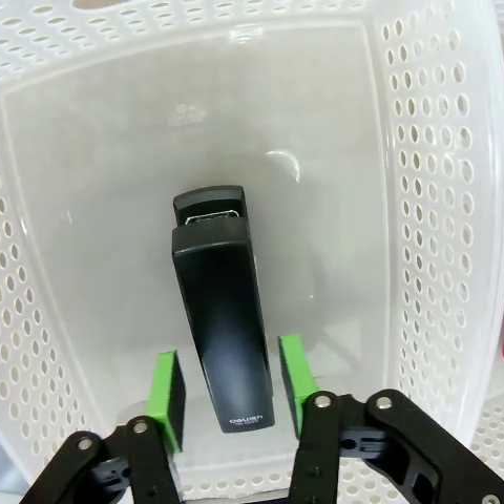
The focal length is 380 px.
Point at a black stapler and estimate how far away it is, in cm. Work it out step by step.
Location: (226, 309)
Edge pixels: (187, 315), (259, 304)
Apparent size = √((259 − 187)² + (315 − 304)²) = 73 px
Actual size ≈ 2.7 cm
Distance from the camera = focal length × actual size ÷ apparent size = 380 × 2.7 ÷ 73 = 14.1 cm
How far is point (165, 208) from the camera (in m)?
0.176
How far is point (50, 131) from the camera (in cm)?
16.2
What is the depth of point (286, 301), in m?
0.193
